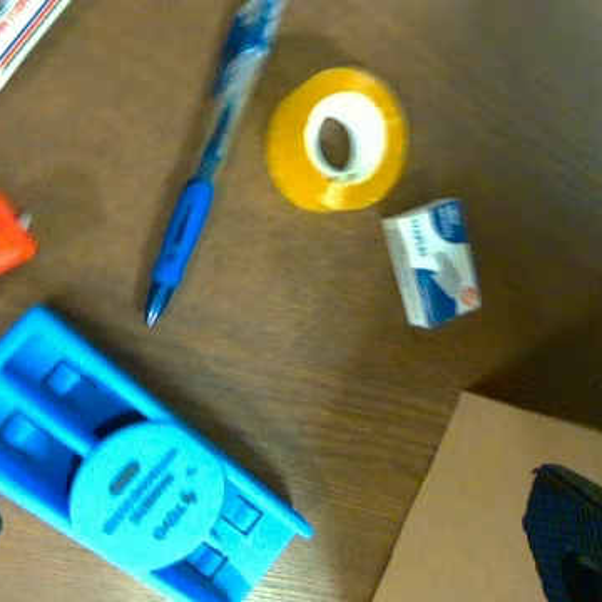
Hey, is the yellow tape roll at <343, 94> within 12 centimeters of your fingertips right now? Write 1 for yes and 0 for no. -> 0
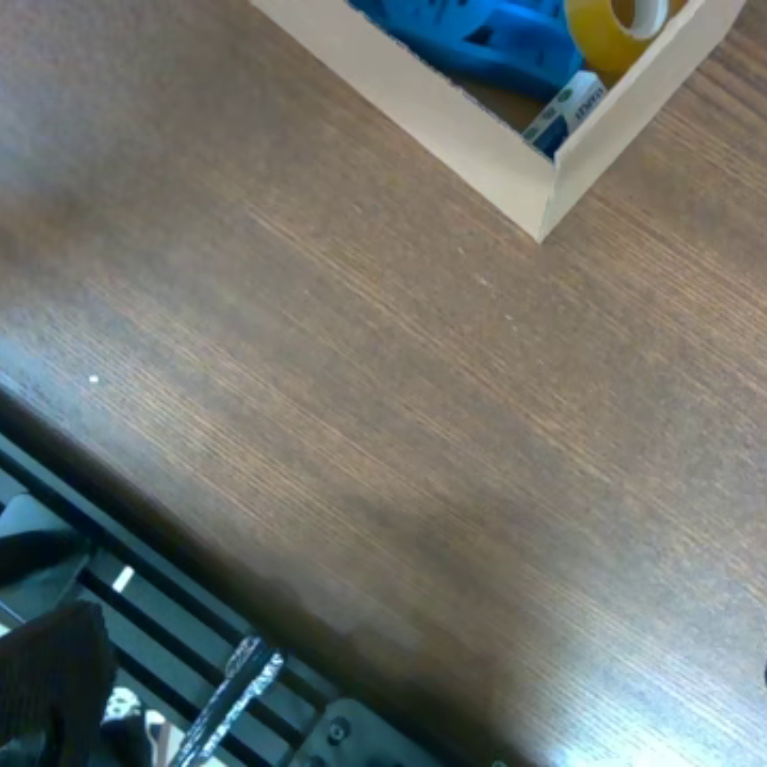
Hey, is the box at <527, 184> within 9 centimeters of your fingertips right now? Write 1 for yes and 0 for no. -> 0
